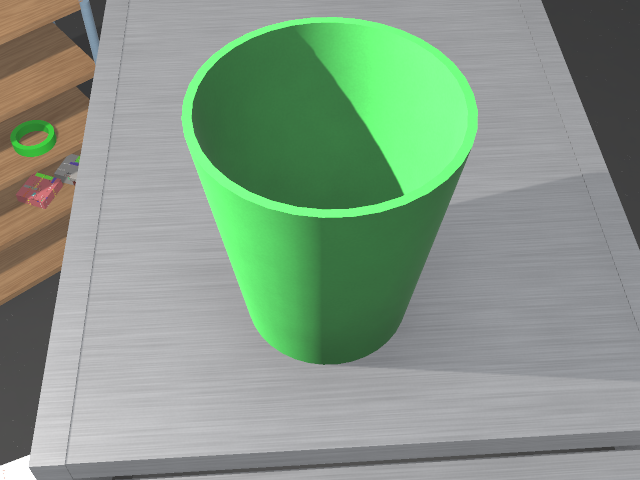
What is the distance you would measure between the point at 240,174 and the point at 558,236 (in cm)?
14.1

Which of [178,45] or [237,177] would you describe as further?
[178,45]

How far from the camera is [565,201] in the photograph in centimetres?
36.1

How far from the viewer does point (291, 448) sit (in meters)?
0.29

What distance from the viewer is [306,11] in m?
0.45

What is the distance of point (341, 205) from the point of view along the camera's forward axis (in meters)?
0.33

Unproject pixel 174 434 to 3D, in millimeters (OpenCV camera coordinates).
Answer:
(-51, 69, 291)

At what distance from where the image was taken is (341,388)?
0.30 metres

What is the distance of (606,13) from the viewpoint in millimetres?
2896

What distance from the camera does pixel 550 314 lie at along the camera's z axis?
1.063ft

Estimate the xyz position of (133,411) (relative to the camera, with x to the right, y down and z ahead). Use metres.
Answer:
(-0.067, 0.062, 0.297)

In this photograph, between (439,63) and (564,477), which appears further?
(564,477)

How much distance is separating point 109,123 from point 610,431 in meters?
0.26

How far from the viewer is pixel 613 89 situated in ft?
8.66

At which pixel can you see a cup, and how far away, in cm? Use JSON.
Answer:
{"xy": [328, 150], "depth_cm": 31.4}

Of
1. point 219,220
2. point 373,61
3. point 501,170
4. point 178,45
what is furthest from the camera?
point 178,45

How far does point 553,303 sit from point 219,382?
13.4cm

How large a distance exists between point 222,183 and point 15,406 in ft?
6.14
